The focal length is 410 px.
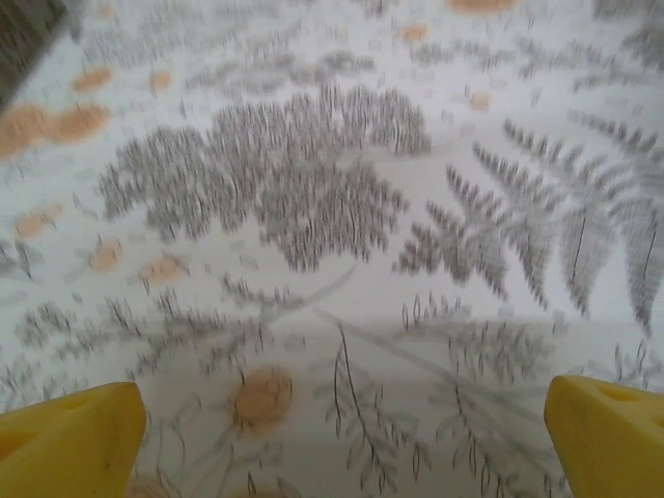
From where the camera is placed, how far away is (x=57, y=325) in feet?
0.505

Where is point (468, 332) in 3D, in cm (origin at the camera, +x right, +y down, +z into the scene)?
(4.4, 2.7, 13.4)

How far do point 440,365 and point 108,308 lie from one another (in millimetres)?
125

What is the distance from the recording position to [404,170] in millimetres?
174

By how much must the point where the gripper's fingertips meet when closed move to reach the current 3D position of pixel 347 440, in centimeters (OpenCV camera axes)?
(0.2, 2.3, 2.7)

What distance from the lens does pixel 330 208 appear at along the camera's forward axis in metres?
0.168

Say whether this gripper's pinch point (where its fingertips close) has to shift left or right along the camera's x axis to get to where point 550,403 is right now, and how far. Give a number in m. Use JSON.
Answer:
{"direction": "right", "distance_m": 0.047}

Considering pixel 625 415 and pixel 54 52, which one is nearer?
pixel 625 415

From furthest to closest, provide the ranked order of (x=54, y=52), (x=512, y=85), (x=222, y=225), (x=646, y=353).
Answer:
(x=54, y=52), (x=512, y=85), (x=222, y=225), (x=646, y=353)

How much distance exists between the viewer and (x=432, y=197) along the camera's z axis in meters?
0.164

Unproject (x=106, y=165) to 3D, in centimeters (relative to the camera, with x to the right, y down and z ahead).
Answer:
(-11.4, -4.2, 19.9)

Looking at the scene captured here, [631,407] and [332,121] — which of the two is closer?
[631,407]

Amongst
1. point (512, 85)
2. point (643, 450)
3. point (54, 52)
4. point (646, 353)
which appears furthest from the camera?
point (54, 52)

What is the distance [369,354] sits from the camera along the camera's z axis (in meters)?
0.134

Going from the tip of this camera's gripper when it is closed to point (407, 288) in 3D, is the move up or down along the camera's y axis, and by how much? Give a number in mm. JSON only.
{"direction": "up", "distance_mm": 20}

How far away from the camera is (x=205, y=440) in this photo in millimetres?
126

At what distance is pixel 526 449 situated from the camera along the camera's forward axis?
11.4cm

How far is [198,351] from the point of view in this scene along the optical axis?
142 mm

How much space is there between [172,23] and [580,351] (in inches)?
11.55

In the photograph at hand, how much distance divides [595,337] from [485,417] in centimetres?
4.5

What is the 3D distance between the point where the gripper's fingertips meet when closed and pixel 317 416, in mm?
37

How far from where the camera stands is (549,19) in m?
0.218

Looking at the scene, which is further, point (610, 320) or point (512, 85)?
point (512, 85)

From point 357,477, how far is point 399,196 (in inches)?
4.07

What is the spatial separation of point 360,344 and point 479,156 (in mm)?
97

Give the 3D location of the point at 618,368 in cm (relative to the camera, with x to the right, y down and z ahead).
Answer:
(8.7, 3.6, 12.2)

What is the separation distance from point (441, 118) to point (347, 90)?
0.169 ft
